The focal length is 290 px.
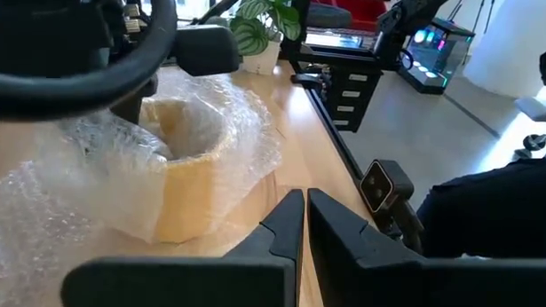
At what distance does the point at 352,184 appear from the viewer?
0.348 meters

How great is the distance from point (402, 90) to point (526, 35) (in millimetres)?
1085

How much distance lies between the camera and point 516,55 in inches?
95.98

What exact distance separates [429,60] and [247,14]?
2.580 meters

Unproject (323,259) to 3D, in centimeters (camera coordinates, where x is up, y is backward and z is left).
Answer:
(-2.8, -7.5, -1.3)

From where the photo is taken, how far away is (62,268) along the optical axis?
22.0 cm

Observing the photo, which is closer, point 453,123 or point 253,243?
point 253,243

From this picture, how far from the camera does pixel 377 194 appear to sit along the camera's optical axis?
0.298 metres

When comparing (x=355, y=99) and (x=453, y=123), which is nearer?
(x=355, y=99)

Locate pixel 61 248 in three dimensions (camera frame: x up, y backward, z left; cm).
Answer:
(-7.7, -23.2, 17.1)

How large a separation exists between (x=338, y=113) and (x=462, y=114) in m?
2.029

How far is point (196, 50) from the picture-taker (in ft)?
0.616

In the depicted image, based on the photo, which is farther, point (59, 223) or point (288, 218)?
point (59, 223)

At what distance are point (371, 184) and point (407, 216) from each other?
50mm

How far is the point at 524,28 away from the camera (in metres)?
2.346

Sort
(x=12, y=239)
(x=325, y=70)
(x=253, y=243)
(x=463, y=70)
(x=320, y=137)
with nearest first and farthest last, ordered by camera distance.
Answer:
1. (x=253, y=243)
2. (x=12, y=239)
3. (x=320, y=137)
4. (x=325, y=70)
5. (x=463, y=70)

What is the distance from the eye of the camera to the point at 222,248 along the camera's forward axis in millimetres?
254

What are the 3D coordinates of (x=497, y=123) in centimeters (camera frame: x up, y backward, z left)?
(23.1, -219.5, -175.0)

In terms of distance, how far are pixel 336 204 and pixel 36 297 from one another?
233mm

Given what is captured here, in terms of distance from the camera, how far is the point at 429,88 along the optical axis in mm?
2467

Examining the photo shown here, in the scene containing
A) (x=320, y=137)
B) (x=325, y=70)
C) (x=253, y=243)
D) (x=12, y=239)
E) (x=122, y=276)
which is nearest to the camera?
(x=122, y=276)

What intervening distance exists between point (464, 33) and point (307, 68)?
237.4cm

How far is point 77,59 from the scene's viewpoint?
0.413 feet
